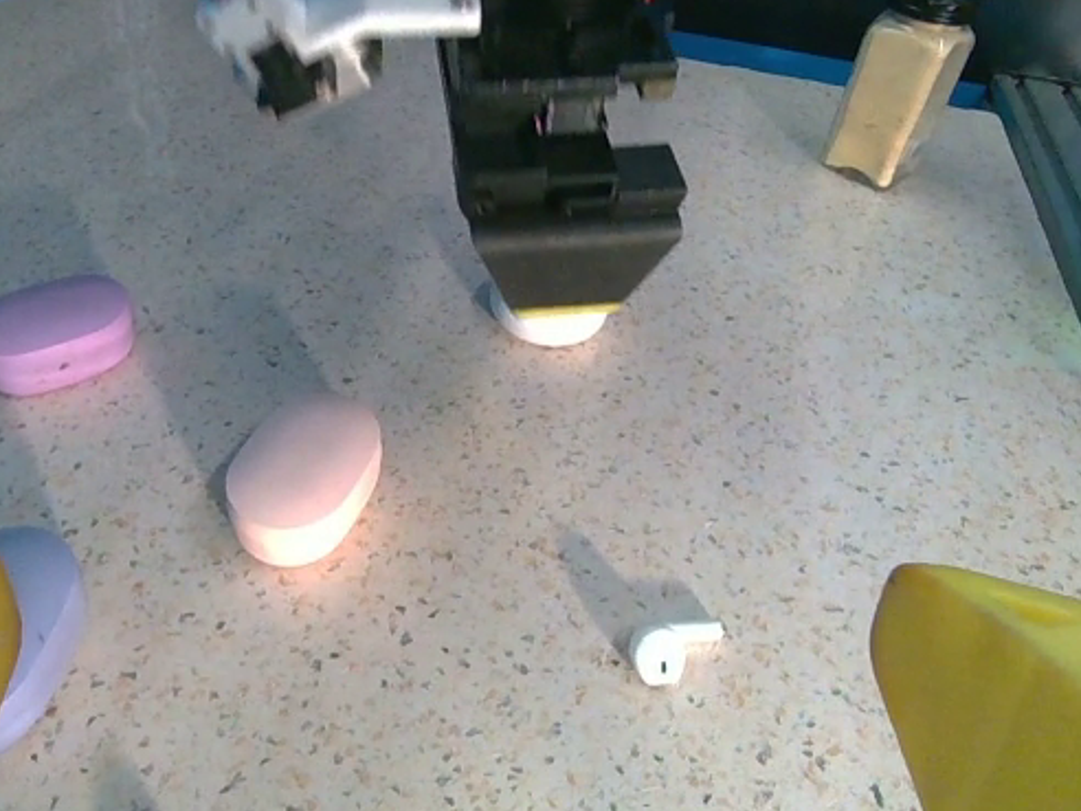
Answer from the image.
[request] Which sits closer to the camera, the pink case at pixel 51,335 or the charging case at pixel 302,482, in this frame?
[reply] the charging case
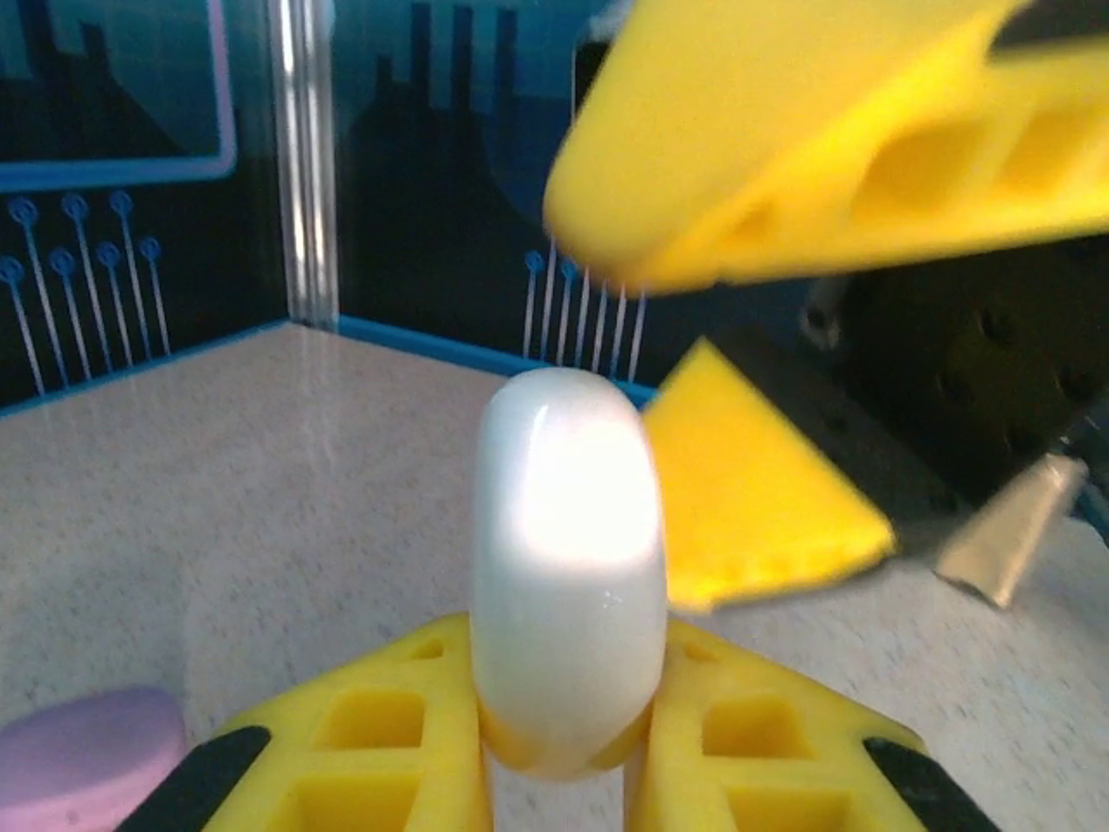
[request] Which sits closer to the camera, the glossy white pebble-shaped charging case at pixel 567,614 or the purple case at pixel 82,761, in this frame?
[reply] the glossy white pebble-shaped charging case
